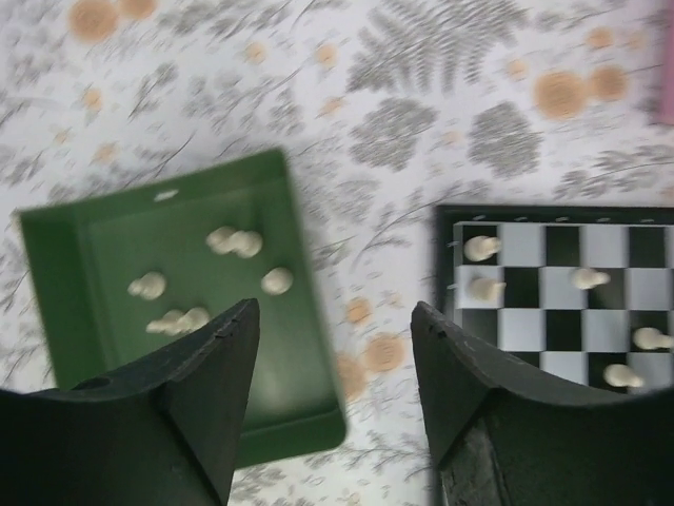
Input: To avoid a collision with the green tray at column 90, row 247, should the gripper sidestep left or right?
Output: Right
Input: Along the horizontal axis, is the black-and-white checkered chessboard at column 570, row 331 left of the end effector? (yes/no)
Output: No
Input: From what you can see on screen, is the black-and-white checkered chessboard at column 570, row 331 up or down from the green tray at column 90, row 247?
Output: Down
